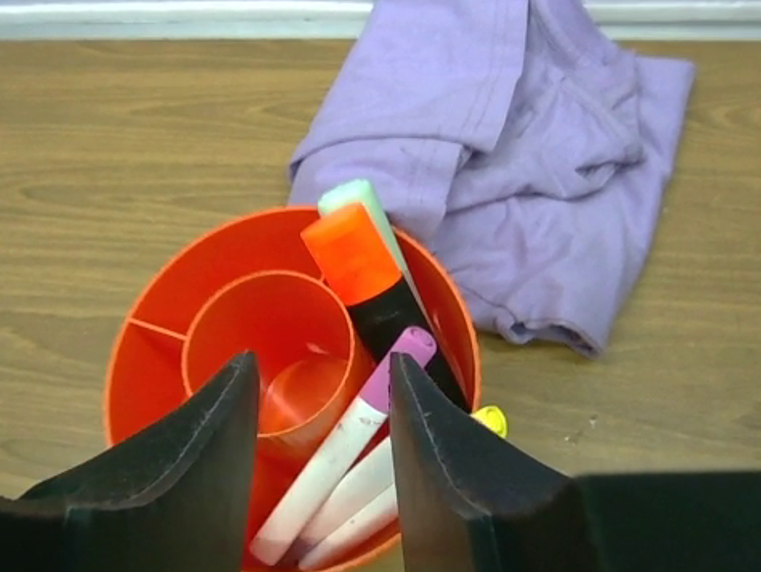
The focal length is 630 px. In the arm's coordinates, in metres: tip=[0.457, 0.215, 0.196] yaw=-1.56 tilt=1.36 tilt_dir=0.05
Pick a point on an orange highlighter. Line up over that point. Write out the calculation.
Orange highlighter: at (345, 243)
Where the gripper would land: (375, 456)
Offset right in the image ≈ -0.004 m
Offset up in the image ≈ 0.069 m
Image right, in the arm's axes = (cos(yaw), sin(yaw)) = (cos(-1.56), sin(-1.56)) = (0.011, -1.000)
Image up, in the arm's axes = (-sin(yaw), cos(yaw)) = (1.000, 0.011)
Move = offset right × image right + offset up × image up = -0.004 × (0.011, -1.000) + 0.069 × (1.000, 0.011) = (0.069, 0.005) m
Target = tip + move = (0.457, 0.215) + (0.069, 0.005) = (0.526, 0.220) m
Length of the move = √(0.069² + 0.005²) = 0.069 m
Lined up before moving (within 0.02 m)? 0.069 ≥ 0.02, so no
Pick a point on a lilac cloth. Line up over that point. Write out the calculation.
Lilac cloth: at (512, 138)
Where the gripper would land: (375, 456)
Offset right in the image ≈ 0.075 m
Offset up in the image ≈ 0.181 m
Image right, in the arm's axes = (cos(yaw), sin(yaw)) = (cos(-1.56), sin(-1.56)) = (0.011, -1.000)
Image up, in the arm's axes = (-sin(yaw), cos(yaw)) = (1.000, 0.011)
Move = offset right × image right + offset up × image up = 0.075 × (0.011, -1.000) + 0.181 × (1.000, 0.011) = (0.182, -0.073) m
Target = tip + move = (0.457, 0.215) + (0.182, -0.073) = (0.639, 0.142) m
Length of the move = √(0.182² + (-0.073)²) = 0.196 m
Lined up before moving (within 0.02 m)? 0.196 ≥ 0.02, so no
